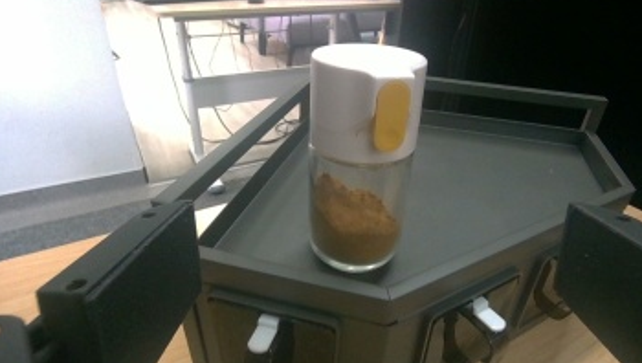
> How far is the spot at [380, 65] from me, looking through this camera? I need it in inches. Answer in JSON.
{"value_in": 7.0}
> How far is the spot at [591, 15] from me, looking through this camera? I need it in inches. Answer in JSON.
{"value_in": 41.0}
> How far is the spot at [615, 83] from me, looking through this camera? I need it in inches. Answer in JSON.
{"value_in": 39.0}
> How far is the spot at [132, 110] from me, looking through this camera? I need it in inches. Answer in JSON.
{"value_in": 103.9}
